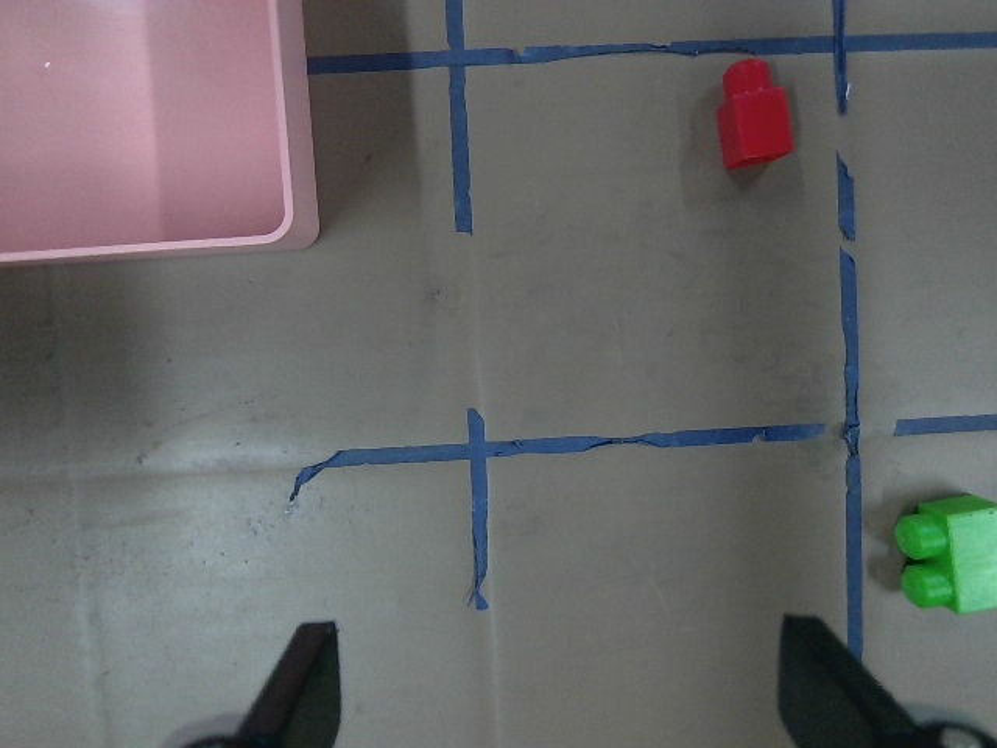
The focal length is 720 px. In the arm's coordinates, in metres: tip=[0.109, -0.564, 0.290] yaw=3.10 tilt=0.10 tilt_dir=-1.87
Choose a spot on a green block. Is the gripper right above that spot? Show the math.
Green block: at (946, 553)
Spot straight below the gripper: (512, 467)
Offset right in the image ≈ 0.263 m
Offset up in the image ≈ -0.056 m
Image right, in the arm's axes = (cos(yaw), sin(yaw)) = (cos(3.10), sin(3.10)) = (-0.999, 0.042)
Image up, in the arm's axes = (-sin(yaw), cos(yaw)) = (-0.042, -0.999)
Move = offset right × image right + offset up × image up = 0.263 × (-0.999, 0.042) + (-0.056) × (-0.042, -0.999) = (-0.260, 0.067) m
New position = tip + move = (0.109, -0.564) + (-0.260, 0.067) = (-0.151, -0.497) m
Length of the move = √((-0.260)² + 0.067²) = 0.268 m
Lined up (within 0.02 m)? 0.268 ≥ 0.02, so no
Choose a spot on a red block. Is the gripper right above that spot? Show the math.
Red block: at (753, 116)
Spot straight below the gripper: (512, 467)
Offset right in the image ≈ 0.142 m
Offset up in the image ≈ 0.204 m
Image right, in the arm's axes = (cos(yaw), sin(yaw)) = (cos(3.10), sin(3.10)) = (-0.999, 0.042)
Image up, in the arm's axes = (-sin(yaw), cos(yaw)) = (-0.042, -0.999)
Move = offset right × image right + offset up × image up = 0.142 × (-0.999, 0.042) + 0.204 × (-0.042, -0.999) = (-0.150, -0.198) m
New position = tip + move = (0.109, -0.564) + (-0.150, -0.198) = (-0.041, -0.762) m
Length of the move = √((-0.150)² + (-0.198)²) = 0.248 m
Lined up (within 0.02 m)? 0.248 ≥ 0.02, so no
